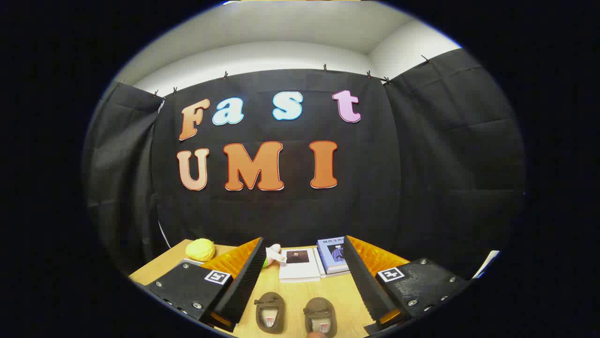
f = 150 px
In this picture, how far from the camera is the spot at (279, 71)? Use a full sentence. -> Along the camera's viewing axis, the spot at (279, 71) is 85.6 cm out.
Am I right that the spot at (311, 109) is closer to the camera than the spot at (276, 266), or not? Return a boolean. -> False
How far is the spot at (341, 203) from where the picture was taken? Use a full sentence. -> The camera's distance to the spot at (341, 203) comes out to 88.9 cm.
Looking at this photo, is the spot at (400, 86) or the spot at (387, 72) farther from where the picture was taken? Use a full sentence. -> As for the spot at (400, 86) and the spot at (387, 72), the farther away is the spot at (387, 72).
